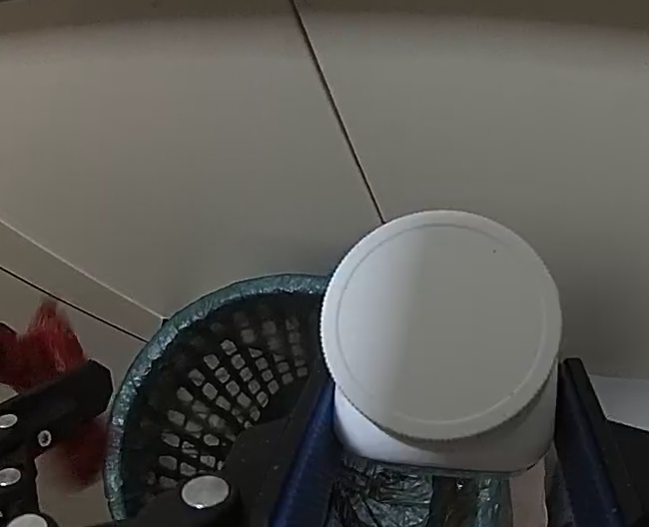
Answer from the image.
<question>In this image, which is closer: pixel (126, 249) or pixel (256, 82)?</question>
<answer>pixel (256, 82)</answer>
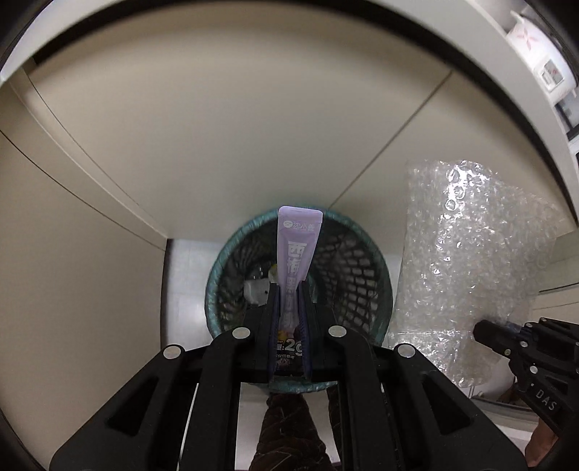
<question>In this image, which is closer: pixel (150, 70) or pixel (449, 156)?</question>
<answer>pixel (150, 70)</answer>
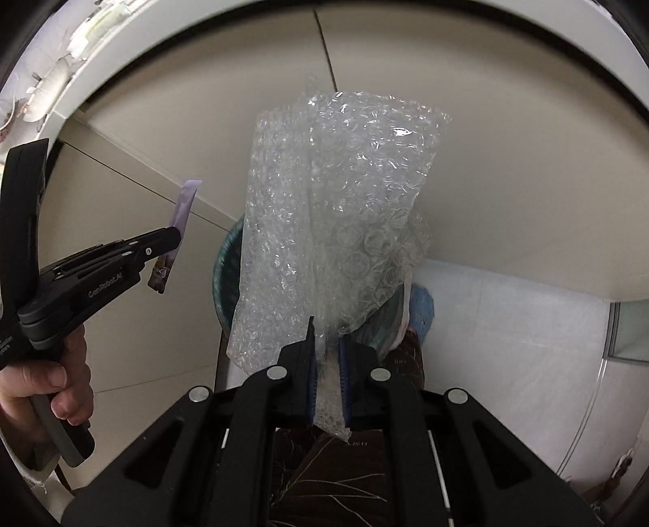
<question>In this image, which is closer: pixel (507, 134) or pixel (147, 114)?</question>
<answer>pixel (507, 134)</answer>
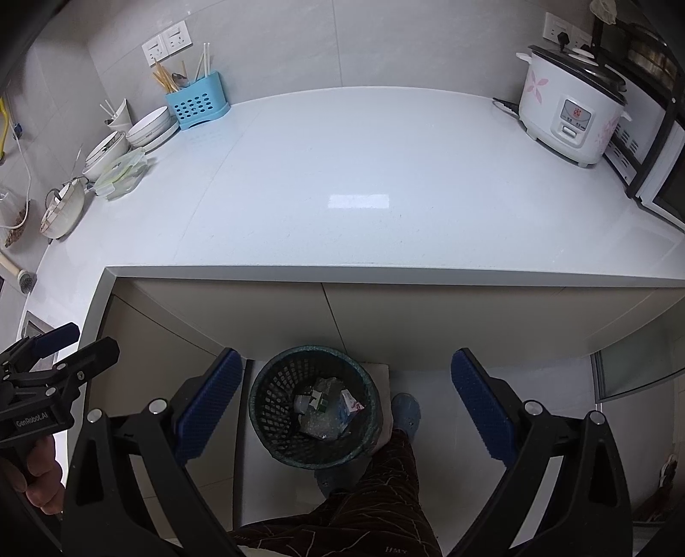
<question>In this image, which is closer: pixel (325, 264) or pixel (164, 136)?</question>
<answer>pixel (325, 264)</answer>
